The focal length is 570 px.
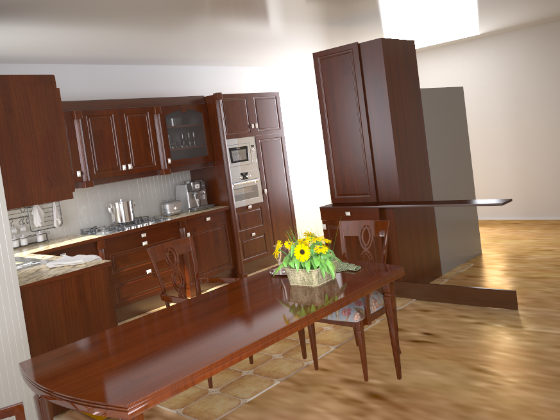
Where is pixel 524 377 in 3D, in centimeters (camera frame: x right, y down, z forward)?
(134, 91, 315)

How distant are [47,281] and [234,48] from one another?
323 cm

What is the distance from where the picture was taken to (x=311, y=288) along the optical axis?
8.69ft

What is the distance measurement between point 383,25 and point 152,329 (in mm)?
4196

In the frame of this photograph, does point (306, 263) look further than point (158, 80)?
No

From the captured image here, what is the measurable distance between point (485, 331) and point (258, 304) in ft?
6.72

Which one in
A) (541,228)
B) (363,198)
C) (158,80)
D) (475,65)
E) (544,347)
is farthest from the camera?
(475,65)

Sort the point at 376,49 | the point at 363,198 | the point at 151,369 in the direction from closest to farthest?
the point at 151,369, the point at 376,49, the point at 363,198

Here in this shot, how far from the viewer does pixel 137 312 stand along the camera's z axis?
5.39 m

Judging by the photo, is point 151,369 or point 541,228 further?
point 541,228

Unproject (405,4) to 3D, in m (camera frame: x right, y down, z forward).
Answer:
(1.06, -1.73, 4.65)

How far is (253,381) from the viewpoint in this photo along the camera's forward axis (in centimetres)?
358

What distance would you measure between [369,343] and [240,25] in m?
2.73

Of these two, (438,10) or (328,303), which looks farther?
(438,10)

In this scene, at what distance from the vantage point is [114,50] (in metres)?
5.08

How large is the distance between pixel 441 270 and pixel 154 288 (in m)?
2.71

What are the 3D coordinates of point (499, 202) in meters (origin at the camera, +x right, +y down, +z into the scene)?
(1.58, -0.05, 4.05)

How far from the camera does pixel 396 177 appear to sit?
479 cm

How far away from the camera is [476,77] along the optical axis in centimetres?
752

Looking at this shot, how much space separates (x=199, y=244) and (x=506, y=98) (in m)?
4.45

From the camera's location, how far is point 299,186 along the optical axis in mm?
7937

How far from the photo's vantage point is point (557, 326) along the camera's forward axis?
12.4ft

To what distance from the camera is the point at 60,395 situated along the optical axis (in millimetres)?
1852
